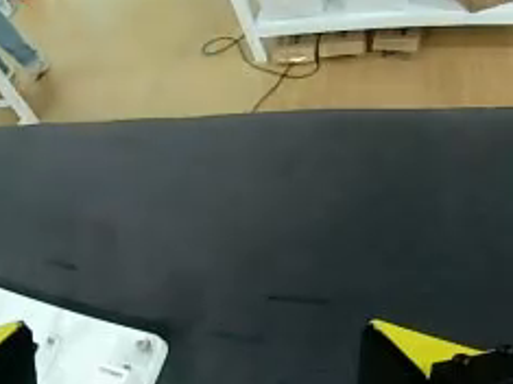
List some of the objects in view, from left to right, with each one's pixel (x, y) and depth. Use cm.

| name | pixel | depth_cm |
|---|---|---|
| cardboard box | [293, 49] | 166.0 |
| cardboard box | [339, 42] | 154.3 |
| cardboard box | [387, 40] | 144.4 |

